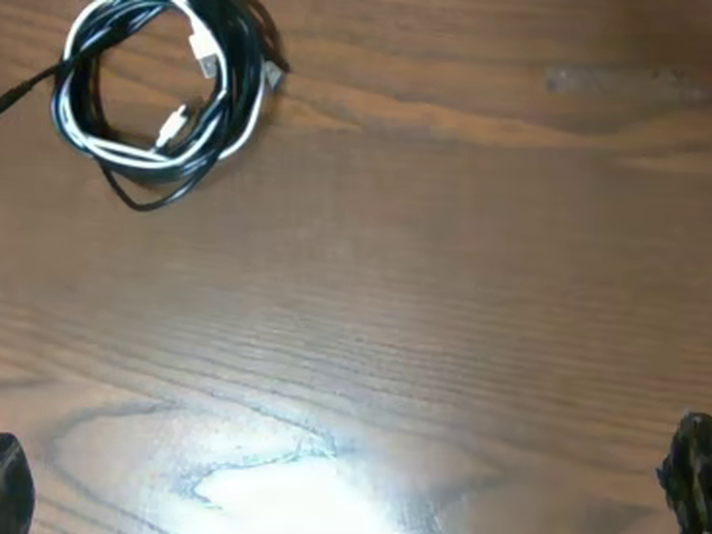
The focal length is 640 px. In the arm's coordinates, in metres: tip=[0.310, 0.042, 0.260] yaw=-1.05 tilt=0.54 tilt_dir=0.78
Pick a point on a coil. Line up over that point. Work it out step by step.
Coil: at (4, 102)
Going straight down, the gripper lands at: (406, 360)
Offset right in the picture ≈ -0.256 m
Offset up in the picture ≈ 0.161 m
Picture right, in the arm's axes = (cos(yaw), sin(yaw)) = (cos(-1.05), sin(-1.05)) = (0.498, -0.867)
Picture up, in the arm's axes = (-sin(yaw), cos(yaw)) = (0.867, 0.498)
Move = offset right × picture right + offset up × picture up = -0.256 × (0.498, -0.867) + 0.161 × (0.867, 0.498) = (0.012, 0.302) m
New position = tip + move = (0.310, 0.042) + (0.012, 0.302) = (0.322, 0.344) m
Length of the move = √(0.012² + 0.302²) = 0.302 m
Lined up to begin with (within 0.02 m)? 0.302 ≥ 0.02, so no
